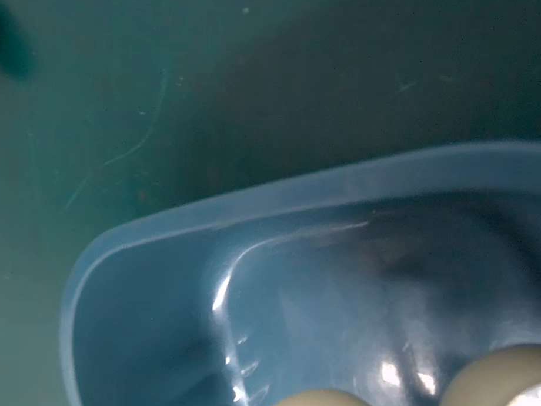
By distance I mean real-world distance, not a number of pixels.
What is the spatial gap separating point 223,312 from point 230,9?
0.11 meters

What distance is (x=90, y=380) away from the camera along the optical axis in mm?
115

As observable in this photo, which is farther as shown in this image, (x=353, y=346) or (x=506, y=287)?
(x=353, y=346)

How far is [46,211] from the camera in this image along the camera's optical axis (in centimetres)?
21.9

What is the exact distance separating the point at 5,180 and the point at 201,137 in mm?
155

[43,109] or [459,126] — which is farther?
[43,109]

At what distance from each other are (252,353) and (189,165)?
0.08 meters

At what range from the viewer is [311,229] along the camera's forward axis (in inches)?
5.50

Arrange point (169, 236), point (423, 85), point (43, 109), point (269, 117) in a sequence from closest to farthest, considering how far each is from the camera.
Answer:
point (169, 236)
point (423, 85)
point (269, 117)
point (43, 109)

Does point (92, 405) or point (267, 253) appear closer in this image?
point (92, 405)

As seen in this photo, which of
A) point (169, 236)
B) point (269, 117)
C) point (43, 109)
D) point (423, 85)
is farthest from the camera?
point (43, 109)

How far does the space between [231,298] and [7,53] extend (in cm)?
18.3

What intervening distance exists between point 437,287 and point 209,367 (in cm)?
9.0

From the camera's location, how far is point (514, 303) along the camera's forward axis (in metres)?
0.12

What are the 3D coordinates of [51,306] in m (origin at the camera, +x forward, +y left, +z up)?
(0.230, 0.139, -0.060)

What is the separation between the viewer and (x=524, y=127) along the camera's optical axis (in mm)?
115

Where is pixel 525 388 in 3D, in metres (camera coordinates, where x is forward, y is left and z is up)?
(0.089, -0.055, -0.038)

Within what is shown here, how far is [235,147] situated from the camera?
0.15m

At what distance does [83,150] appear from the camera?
0.645 feet

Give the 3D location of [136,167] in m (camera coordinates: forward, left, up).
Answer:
(0.181, 0.063, 0.015)

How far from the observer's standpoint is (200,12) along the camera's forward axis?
156mm

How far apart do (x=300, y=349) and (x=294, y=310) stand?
0.01m

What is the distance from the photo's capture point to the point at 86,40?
18.6cm
